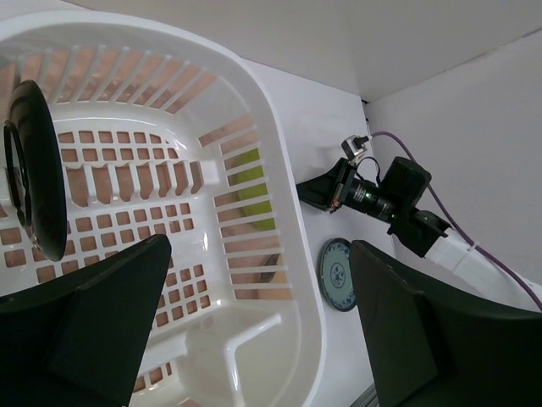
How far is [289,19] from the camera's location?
0.525m

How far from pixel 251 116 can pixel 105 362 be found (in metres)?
0.346

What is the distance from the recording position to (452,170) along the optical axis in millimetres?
858

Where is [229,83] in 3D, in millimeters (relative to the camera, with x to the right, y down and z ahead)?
(-49, -142, 384)

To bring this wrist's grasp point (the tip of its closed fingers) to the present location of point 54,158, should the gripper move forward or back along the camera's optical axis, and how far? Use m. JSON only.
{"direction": "forward", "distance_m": 0.076}

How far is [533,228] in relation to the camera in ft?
2.461

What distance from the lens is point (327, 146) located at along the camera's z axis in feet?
2.505

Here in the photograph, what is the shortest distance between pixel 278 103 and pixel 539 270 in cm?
69.8

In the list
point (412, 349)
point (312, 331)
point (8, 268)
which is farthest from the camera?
point (312, 331)

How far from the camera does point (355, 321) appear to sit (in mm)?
714

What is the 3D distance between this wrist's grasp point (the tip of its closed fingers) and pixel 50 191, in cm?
16.6

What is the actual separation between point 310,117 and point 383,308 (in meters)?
0.675

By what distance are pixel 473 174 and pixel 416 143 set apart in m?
0.168

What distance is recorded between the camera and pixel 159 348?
38.5cm

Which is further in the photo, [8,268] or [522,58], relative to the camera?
[522,58]

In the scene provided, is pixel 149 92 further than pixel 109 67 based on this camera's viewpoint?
Yes

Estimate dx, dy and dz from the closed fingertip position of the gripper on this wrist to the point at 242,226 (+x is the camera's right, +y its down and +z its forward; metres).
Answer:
(-0.032, 0.010, 0.294)

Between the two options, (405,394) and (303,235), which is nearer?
(405,394)

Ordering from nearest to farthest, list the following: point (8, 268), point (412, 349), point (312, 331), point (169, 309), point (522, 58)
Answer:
point (412, 349) → point (8, 268) → point (312, 331) → point (169, 309) → point (522, 58)

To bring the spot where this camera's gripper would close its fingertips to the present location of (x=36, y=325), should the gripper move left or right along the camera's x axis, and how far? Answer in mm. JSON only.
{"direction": "left", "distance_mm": 42}

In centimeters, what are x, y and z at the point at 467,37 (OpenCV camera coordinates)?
(41.6, -35.8, 69.8)

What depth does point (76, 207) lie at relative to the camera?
35.7 cm

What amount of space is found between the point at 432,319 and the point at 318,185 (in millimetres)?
555

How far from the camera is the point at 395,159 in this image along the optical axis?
0.578m

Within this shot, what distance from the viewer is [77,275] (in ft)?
0.317

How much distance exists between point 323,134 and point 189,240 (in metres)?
0.440

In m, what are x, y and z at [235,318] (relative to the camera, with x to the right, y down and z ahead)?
(-0.048, 0.147, 0.438)
